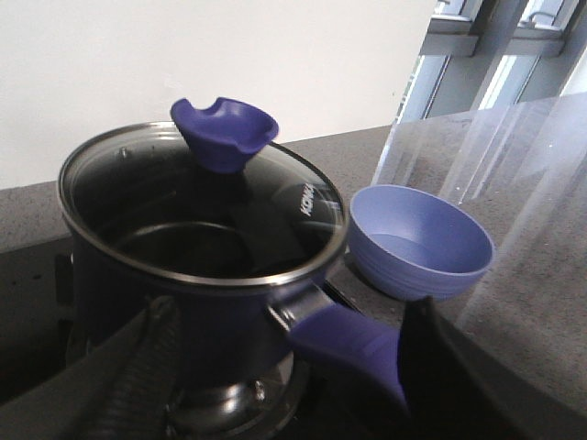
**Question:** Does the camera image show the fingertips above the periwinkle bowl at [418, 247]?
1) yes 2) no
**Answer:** 2

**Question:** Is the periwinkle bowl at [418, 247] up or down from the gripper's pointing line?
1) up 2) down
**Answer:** 2

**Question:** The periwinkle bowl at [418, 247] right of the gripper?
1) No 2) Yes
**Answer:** 2

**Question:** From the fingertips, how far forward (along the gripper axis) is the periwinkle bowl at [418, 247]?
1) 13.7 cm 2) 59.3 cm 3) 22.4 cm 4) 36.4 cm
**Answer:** 4

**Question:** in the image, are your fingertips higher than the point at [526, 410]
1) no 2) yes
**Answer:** 2

